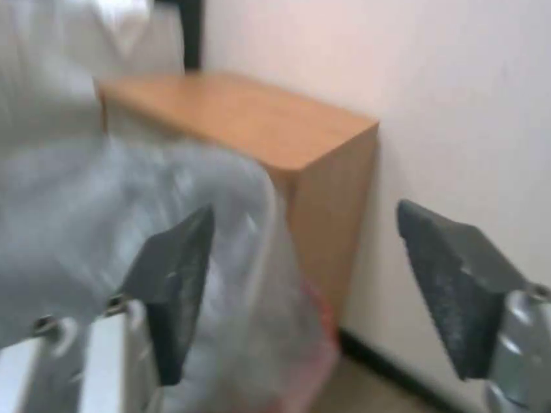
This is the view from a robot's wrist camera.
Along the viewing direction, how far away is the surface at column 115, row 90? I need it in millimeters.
~510 millimeters
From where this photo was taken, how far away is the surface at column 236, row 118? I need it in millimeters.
~492 millimeters
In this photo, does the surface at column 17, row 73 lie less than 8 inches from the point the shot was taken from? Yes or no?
No
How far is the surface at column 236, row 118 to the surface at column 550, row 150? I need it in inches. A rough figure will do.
~20 inches
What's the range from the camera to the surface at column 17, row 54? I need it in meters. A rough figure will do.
~0.49 meters
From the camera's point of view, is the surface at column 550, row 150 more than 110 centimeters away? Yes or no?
No
